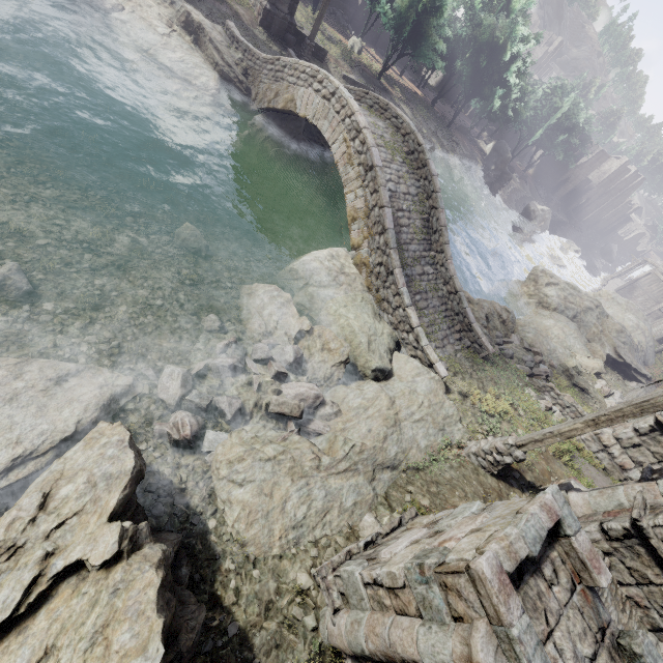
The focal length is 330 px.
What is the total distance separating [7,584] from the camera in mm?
3350

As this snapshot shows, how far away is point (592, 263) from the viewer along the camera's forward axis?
64.4 meters

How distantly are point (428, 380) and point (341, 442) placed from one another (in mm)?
4073

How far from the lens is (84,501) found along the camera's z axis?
4.05 metres

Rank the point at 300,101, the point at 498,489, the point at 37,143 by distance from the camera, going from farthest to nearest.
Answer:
the point at 300,101 > the point at 37,143 > the point at 498,489

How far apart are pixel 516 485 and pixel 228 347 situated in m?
8.49

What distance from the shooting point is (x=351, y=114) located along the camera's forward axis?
1198cm

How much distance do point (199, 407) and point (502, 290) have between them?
72.9 ft

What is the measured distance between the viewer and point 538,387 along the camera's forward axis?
44.1 ft

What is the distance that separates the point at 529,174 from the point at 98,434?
80.7 meters

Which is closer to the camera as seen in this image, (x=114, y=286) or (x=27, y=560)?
(x=27, y=560)

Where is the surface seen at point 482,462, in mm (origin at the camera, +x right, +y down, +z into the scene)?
(4042, 3515, 8891)

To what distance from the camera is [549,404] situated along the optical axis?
1255 centimetres

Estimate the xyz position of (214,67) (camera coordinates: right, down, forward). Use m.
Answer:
(-5.50, -12.44, 15.64)

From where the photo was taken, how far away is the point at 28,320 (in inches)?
275

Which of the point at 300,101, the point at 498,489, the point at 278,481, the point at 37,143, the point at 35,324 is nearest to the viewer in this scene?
the point at 278,481

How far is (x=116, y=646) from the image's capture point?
306cm

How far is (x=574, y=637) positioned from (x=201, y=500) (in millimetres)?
5603

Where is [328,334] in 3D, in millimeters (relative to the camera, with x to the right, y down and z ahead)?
(-78, 78, 9938)

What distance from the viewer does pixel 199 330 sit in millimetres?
8883

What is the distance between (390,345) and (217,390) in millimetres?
5927

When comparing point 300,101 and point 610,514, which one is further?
point 300,101

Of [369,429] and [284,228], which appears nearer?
[369,429]
